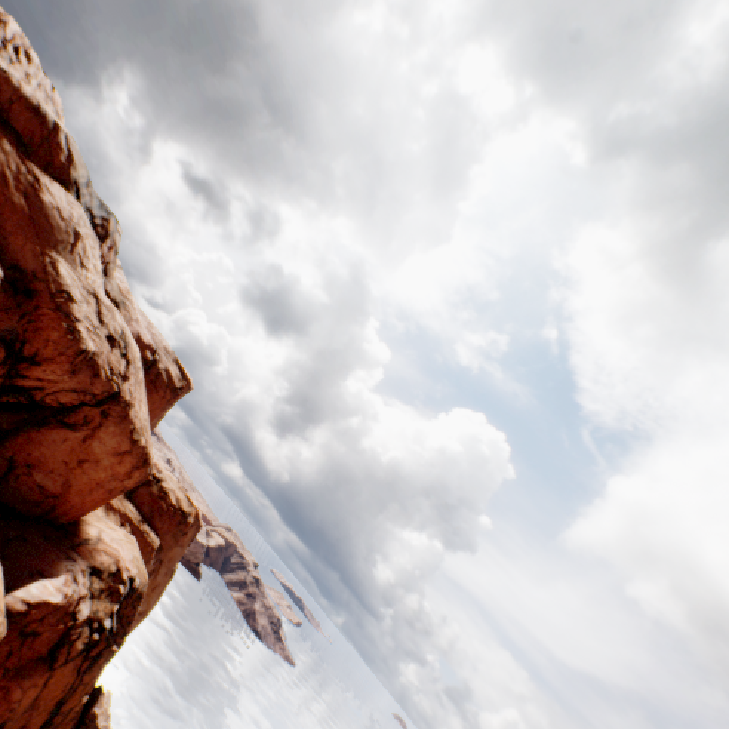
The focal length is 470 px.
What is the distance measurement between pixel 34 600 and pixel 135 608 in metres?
11.7

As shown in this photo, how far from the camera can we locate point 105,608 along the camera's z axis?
95.0 feet

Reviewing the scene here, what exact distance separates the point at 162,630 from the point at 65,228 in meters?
70.8

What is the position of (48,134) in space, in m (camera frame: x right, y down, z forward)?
(-19.39, -13.82, 28.50)

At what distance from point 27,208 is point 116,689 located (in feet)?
172

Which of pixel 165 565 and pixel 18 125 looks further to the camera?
pixel 165 565

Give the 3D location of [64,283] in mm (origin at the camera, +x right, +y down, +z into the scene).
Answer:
(-17678, -4608, 26737)

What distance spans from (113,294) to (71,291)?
760 cm

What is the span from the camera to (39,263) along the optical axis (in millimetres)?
25631

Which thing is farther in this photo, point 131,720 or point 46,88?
point 131,720

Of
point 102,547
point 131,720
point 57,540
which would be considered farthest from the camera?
point 131,720

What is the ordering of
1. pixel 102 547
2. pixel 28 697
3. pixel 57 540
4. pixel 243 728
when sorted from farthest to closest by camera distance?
pixel 243 728, pixel 102 547, pixel 57 540, pixel 28 697

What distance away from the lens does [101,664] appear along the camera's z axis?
96.0ft

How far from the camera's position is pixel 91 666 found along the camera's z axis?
28262 mm

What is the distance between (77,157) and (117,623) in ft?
106

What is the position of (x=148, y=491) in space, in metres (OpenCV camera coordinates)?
(-23.65, 13.86, 48.48)

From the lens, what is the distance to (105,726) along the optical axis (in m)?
39.6

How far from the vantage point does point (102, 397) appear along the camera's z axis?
29.0 meters

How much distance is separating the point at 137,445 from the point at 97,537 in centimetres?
744

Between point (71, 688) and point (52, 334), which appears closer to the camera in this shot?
point (52, 334)

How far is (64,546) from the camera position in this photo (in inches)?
1135

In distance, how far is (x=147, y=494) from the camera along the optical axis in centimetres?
4832

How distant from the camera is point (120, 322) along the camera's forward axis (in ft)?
105
